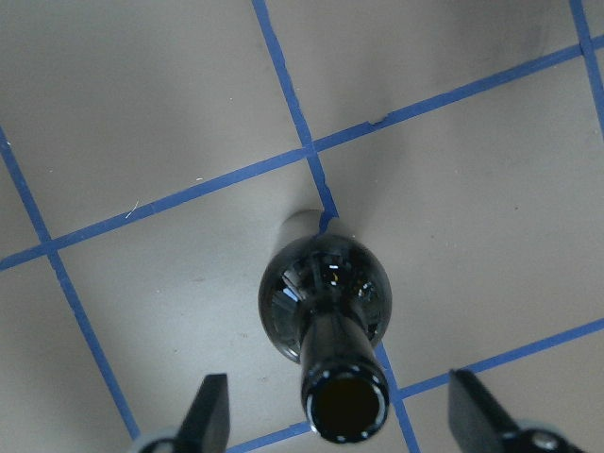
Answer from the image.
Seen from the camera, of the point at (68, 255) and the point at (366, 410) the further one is the point at (68, 255).
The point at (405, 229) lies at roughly 381 mm from the camera.
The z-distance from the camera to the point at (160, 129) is 363 mm.
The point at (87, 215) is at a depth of 373 mm.
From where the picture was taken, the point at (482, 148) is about 371 mm away.
